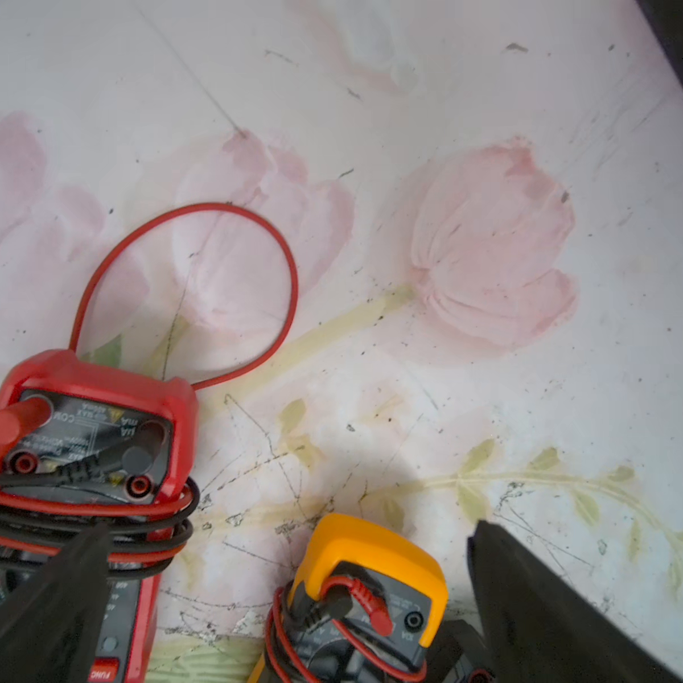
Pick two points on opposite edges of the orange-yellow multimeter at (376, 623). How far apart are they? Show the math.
Physical span ≈ 7.5 cm
Opposite edges: (277, 592), (432, 641)
Apparent span = √((432 - 277)² + (641 - 592)²) = 163 px
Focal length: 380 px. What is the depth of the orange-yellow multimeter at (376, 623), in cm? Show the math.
Depth = focal length × physical span / apparent span = 380 × 7.5 / 163 = 17.5 cm
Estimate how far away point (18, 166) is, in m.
0.181
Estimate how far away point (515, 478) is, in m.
0.230
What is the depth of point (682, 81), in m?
0.229
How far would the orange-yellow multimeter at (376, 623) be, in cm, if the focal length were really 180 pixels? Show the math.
Depth = focal length × physical span / apparent span = 180 × 7.5 / 163 = 8.3 cm
